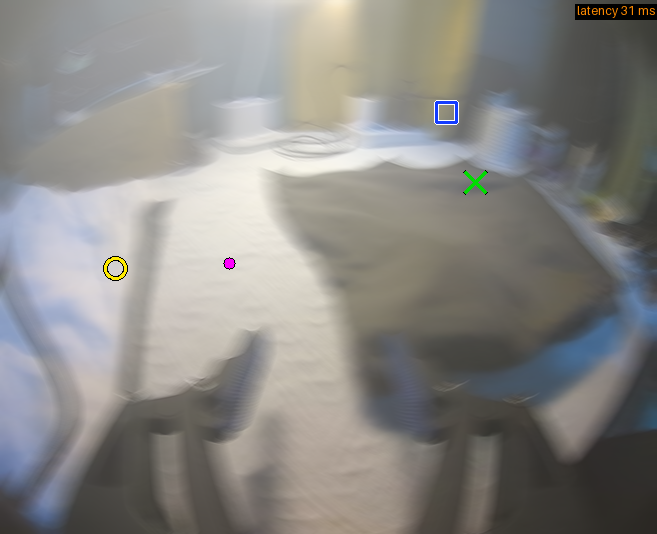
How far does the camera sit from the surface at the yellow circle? 14.7 centimetres
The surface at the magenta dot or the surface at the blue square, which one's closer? The surface at the magenta dot
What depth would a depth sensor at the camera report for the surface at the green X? 31.8 centimetres
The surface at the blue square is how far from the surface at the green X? 24.4 centimetres
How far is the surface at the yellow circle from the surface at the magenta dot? 10.1 centimetres
